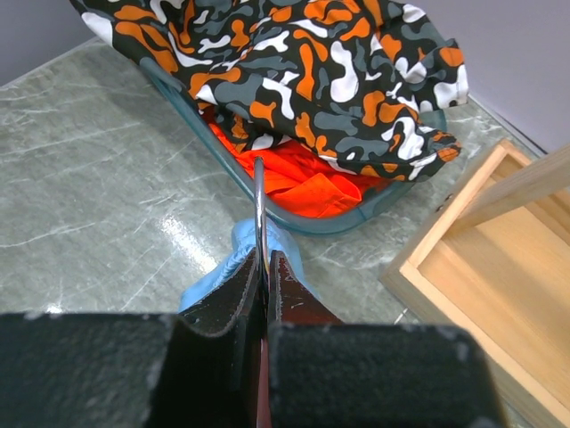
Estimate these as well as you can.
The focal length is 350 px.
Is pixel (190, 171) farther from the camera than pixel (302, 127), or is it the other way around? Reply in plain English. I think pixel (190, 171).
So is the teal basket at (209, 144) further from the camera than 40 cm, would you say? No.
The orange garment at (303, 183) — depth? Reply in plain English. 34.2 cm from the camera.
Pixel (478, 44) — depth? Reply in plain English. It's 47.8 cm away.
